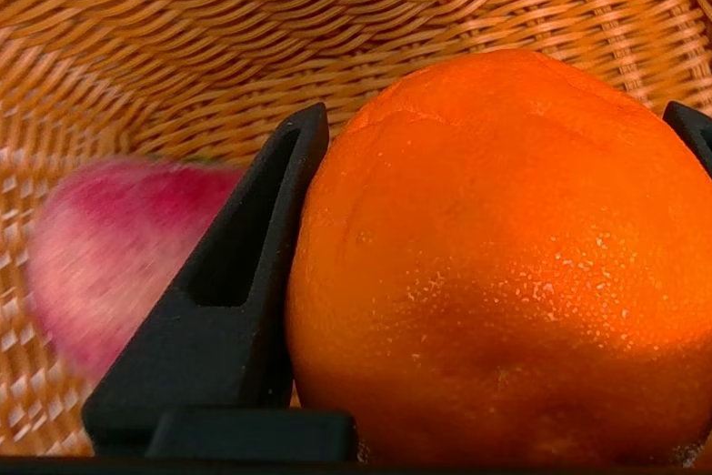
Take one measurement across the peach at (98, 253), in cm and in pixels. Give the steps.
True span ≈ 6.2 cm
Edges: (44, 330), (165, 161)
Span in pixels = √((165 - 44)² + (330 - 161)²) = 208 px
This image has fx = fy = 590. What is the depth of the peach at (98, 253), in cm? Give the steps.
Distance = focal length × true span / span in pixels = 590 × 6.2 / 208 = 17.6 cm
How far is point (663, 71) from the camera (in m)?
0.223
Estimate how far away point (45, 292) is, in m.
0.180
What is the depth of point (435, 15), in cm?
23.2
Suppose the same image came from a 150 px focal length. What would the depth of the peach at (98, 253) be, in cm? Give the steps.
Distance = focal length × true span / span in pixels = 150 × 6.2 / 208 = 4.5 cm
